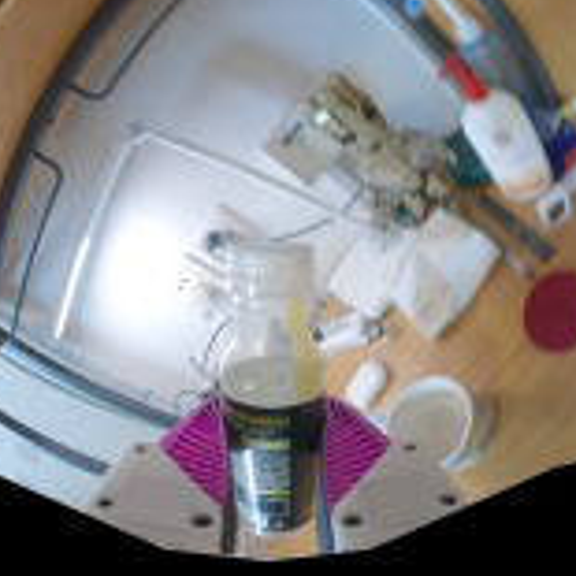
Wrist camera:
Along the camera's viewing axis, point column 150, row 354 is 57.2 cm out.
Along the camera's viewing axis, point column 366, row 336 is 43.0 cm out.
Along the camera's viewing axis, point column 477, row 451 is 22.3 cm out.
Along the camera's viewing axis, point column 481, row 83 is 22.5 cm out.
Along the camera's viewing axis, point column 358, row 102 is 28.7 cm out.
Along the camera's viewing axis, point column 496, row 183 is 36.1 cm out.
